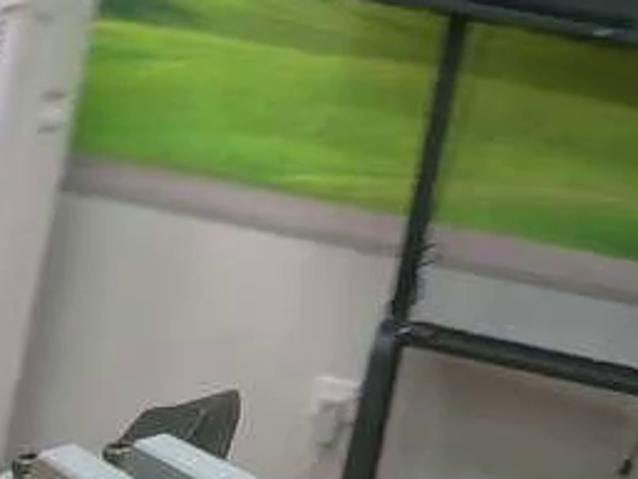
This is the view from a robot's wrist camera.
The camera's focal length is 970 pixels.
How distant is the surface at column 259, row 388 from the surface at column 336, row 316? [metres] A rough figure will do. approximately 0.2 meters
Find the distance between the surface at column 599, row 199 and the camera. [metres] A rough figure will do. approximately 1.8 meters
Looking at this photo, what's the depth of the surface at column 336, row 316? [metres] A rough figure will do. approximately 1.9 meters
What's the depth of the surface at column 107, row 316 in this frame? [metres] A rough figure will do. approximately 2.0 meters
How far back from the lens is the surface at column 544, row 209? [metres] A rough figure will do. approximately 1.9 meters
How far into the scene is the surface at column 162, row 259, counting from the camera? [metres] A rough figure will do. approximately 2.0 meters
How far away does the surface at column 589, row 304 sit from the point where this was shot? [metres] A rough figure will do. approximately 1.8 meters
